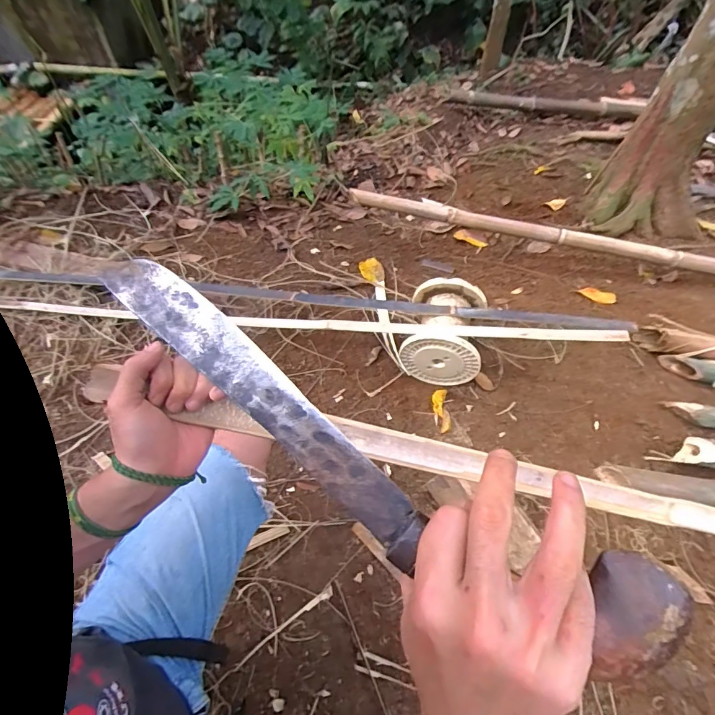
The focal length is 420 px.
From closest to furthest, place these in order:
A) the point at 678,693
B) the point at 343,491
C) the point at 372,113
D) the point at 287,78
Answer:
1. the point at 343,491
2. the point at 678,693
3. the point at 287,78
4. the point at 372,113

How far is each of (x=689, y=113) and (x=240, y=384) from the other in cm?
157.2

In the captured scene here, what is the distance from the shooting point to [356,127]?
2268 mm

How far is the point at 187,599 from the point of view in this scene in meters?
0.566

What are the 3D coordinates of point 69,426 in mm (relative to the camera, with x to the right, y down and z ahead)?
(-673, 162, 979)

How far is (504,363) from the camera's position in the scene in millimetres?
1131

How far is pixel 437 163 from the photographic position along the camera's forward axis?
184.6cm

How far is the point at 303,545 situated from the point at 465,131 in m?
2.023

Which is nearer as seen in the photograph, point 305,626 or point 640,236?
point 305,626

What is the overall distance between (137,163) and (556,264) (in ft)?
6.303

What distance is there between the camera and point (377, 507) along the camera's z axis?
0.237 m

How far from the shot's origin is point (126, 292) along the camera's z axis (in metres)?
0.283

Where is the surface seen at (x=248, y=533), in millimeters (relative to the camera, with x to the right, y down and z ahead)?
(-172, 277, 661)

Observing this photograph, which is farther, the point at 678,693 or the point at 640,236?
the point at 640,236

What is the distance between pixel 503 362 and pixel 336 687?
2.667ft

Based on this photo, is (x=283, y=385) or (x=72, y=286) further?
(x=72, y=286)

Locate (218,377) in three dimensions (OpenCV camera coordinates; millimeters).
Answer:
(-88, 13, 264)

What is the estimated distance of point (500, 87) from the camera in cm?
228.1

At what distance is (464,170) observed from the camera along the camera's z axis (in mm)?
1791

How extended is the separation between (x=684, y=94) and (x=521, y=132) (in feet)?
2.939

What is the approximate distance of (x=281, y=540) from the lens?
86.9 centimetres

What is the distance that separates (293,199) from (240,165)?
3.343ft

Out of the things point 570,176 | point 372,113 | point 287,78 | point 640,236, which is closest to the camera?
point 640,236
